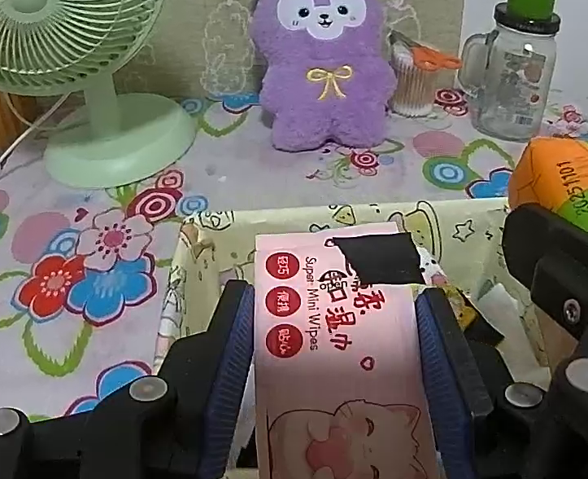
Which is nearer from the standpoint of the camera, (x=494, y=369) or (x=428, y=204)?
(x=494, y=369)

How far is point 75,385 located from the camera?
30.4cm

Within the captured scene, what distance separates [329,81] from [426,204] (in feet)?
0.767

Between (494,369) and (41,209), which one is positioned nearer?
(494,369)

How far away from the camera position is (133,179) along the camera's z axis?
0.471 metres

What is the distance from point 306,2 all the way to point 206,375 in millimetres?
456

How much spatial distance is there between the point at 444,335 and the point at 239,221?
0.191 meters

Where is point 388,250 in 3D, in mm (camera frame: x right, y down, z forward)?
(24, 3, 129)

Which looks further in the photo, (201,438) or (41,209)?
(41,209)

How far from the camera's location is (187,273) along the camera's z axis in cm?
25.3

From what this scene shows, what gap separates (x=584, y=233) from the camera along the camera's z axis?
94 millimetres

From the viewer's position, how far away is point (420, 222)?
28.1 cm

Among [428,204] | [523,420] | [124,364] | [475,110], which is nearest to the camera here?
[523,420]

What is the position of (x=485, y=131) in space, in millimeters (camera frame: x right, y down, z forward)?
(212, -116, 515)

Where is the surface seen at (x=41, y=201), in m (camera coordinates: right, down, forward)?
(-0.252, -0.030, 0.452)

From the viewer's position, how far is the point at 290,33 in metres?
0.463

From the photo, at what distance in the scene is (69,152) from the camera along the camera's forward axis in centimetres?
48.0

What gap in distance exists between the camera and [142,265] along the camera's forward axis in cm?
38.9

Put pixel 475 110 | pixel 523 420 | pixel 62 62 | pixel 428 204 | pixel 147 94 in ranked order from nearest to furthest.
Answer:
pixel 523 420
pixel 428 204
pixel 62 62
pixel 475 110
pixel 147 94

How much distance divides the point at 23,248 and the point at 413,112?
0.437m

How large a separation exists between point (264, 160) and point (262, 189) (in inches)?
1.93

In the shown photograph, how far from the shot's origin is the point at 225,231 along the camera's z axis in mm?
278

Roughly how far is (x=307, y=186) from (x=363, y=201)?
55 millimetres
